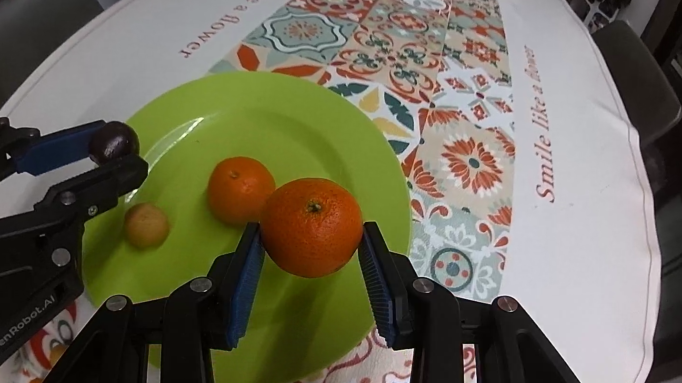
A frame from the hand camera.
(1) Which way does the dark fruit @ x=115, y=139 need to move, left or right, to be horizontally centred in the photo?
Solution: Right.
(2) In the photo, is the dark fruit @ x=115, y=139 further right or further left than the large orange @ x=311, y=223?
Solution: Left.
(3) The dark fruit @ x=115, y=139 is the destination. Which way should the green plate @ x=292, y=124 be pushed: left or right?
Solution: Left.
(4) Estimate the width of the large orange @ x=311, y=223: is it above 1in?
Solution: Yes.
